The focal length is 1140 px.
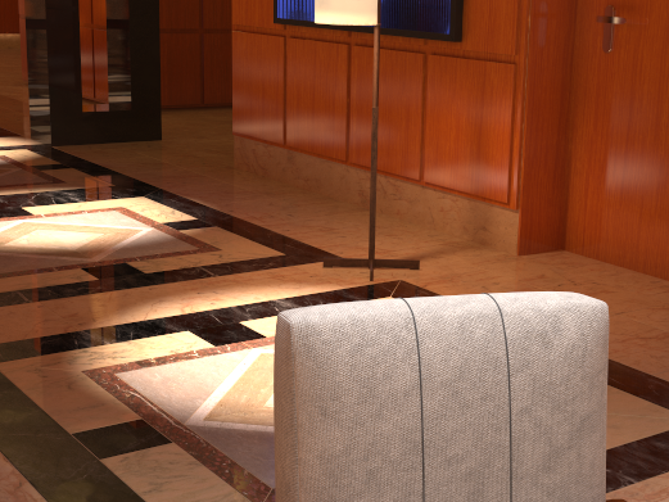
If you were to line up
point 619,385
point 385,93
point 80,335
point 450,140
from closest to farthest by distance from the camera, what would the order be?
point 619,385 < point 80,335 < point 450,140 < point 385,93

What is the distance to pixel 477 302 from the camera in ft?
5.92

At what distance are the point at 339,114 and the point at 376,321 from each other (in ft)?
19.1

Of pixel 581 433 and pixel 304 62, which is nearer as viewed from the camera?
pixel 581 433

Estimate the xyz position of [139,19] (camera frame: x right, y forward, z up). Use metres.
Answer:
(-1.65, 9.87, 1.97)

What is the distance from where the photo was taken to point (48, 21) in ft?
31.0

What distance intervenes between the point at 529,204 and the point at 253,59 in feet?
9.68

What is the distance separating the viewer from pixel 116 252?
20.1 feet

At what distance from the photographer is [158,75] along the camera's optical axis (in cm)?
1006

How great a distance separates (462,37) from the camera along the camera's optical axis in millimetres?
6329

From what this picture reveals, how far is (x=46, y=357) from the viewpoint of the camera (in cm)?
447

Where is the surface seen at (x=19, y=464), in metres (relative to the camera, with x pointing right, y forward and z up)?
(-0.94, 3.51, -0.64)

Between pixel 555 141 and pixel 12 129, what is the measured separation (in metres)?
6.13

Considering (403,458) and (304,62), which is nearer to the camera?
(403,458)

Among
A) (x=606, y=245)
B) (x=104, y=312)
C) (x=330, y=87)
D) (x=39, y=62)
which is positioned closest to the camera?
(x=104, y=312)

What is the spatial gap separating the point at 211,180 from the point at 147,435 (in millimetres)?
4716

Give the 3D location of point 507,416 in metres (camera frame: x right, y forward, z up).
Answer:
(0.27, 1.77, -0.26)

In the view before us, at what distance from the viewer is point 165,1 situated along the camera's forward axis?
39.5 ft

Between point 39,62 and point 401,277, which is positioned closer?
point 401,277

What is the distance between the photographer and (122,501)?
327 cm

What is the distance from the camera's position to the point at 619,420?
3.88 metres

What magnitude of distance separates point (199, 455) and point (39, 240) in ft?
10.2

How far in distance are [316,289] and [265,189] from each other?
2632 mm
